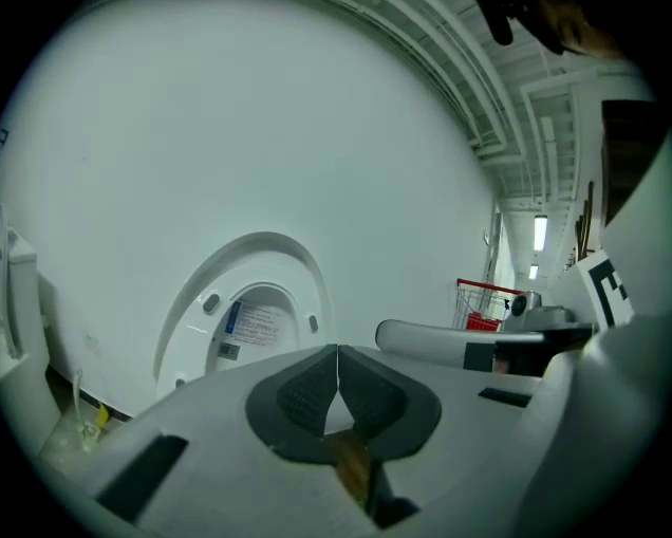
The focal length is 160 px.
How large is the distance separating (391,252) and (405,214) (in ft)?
0.608

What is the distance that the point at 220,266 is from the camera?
316mm

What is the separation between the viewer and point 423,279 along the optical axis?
74.5 cm

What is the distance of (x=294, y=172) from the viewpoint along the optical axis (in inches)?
16.16

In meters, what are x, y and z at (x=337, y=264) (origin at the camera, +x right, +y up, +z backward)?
(0.005, 0.014, -0.513)

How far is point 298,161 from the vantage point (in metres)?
0.411

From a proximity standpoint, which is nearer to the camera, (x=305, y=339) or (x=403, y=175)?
(x=305, y=339)

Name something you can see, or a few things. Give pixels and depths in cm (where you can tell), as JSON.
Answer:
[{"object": "seat", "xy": [253, 328], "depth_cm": 35.2}, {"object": "red cart", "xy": [489, 307]}]

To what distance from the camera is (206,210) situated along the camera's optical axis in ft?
1.062

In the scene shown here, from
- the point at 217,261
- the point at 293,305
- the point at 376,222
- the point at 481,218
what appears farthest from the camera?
the point at 481,218

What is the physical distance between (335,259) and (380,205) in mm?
278

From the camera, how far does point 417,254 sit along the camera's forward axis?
70.1 centimetres

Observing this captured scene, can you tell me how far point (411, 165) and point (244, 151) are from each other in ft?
2.279

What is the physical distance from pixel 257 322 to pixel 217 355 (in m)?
0.127

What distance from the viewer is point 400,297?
67.9 centimetres

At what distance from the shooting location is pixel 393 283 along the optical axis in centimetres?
64.4

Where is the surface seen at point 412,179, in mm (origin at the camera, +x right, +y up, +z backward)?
(356, 418, -643)

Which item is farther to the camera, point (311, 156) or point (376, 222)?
point (376, 222)
